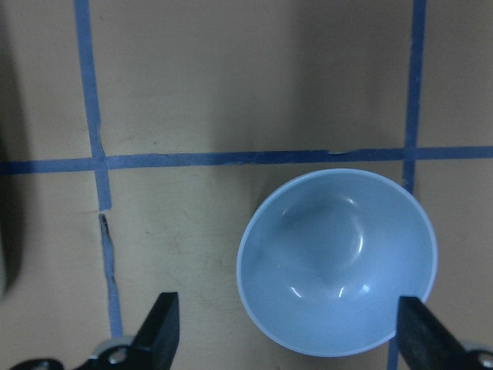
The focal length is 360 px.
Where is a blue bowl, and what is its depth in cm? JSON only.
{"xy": [340, 243], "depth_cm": 28.8}
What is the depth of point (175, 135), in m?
0.271
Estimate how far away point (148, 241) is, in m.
0.290
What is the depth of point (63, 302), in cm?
30.0
